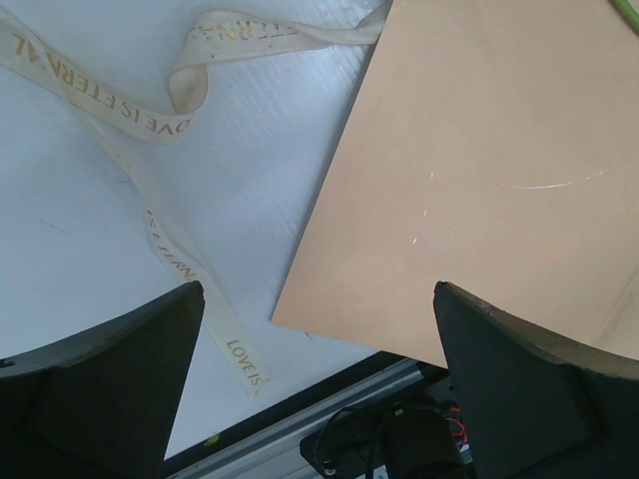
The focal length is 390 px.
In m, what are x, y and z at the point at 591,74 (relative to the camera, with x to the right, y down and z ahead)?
(0.166, -0.105, 0.237)

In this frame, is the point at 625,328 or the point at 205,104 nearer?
the point at 205,104

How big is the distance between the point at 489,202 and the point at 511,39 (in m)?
0.101

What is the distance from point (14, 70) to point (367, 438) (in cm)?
37.1

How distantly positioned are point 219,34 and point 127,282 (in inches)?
6.66

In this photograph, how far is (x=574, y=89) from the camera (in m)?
0.240

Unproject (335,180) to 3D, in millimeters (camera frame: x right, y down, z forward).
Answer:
(8, -40, 249)

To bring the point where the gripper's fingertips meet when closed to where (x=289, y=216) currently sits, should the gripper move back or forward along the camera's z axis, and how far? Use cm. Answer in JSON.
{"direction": "forward", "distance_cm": 10.8}

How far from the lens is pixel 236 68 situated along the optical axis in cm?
21.5

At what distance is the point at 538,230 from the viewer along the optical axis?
0.284 m

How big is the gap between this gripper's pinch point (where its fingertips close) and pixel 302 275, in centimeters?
12.9

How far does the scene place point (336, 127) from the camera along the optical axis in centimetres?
23.7

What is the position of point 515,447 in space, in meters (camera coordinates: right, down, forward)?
(0.043, 0.045, 0.085)

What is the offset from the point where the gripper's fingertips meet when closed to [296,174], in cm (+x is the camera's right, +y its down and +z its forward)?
(-1.6, -6.1, 9.7)

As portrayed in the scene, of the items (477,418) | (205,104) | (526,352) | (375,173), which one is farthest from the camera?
(375,173)

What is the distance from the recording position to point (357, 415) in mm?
348

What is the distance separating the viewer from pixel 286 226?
0.854 ft

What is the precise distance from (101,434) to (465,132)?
0.241 metres

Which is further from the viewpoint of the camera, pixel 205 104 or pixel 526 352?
pixel 205 104

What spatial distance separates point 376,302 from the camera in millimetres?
295

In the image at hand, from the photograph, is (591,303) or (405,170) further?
(591,303)

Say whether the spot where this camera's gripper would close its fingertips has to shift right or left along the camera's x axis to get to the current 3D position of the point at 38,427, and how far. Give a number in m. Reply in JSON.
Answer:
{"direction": "left", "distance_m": 0.045}

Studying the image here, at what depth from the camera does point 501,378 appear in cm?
9.2

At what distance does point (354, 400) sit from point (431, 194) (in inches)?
7.75

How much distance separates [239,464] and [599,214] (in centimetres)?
37.1

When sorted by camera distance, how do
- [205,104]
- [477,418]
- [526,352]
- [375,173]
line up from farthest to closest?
[375,173], [205,104], [477,418], [526,352]

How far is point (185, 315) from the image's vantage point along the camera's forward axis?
0.128 m
